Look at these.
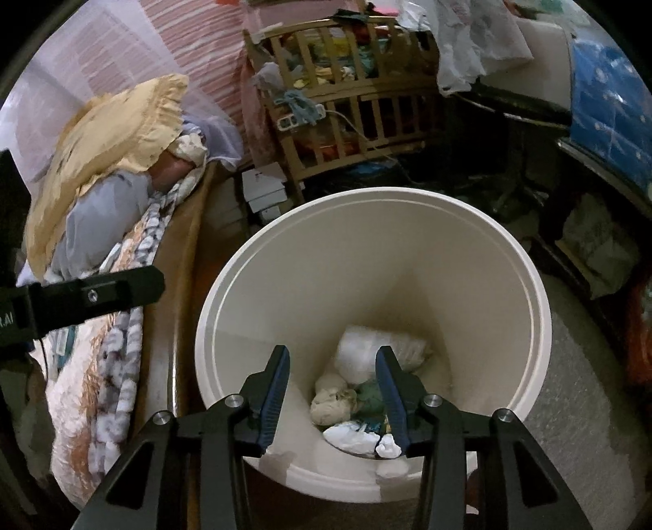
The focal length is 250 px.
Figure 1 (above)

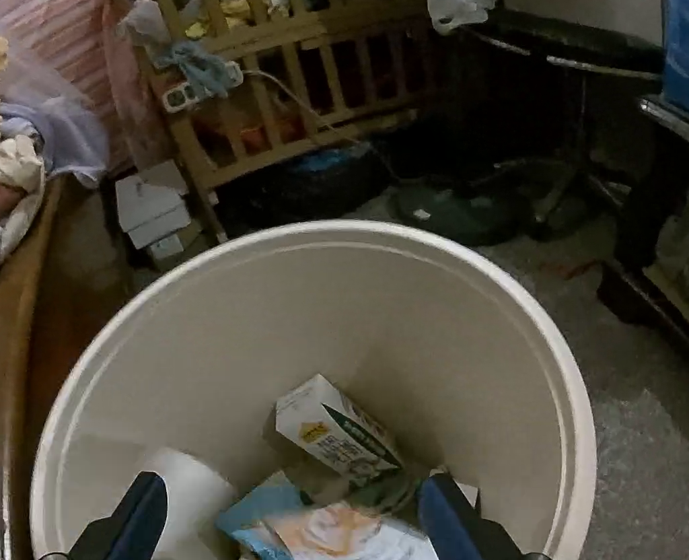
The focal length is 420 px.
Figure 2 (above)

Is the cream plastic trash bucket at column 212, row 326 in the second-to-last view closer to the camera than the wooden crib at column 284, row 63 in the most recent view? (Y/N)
Y
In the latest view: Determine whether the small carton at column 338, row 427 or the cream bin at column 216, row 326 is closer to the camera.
the cream bin
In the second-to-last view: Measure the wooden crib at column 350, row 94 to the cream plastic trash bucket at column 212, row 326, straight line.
93.0 cm
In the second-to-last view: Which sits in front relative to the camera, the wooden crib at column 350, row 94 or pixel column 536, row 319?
pixel column 536, row 319
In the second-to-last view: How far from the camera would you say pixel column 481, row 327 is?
22.3 cm
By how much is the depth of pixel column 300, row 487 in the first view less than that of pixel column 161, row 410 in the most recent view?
15.4 cm
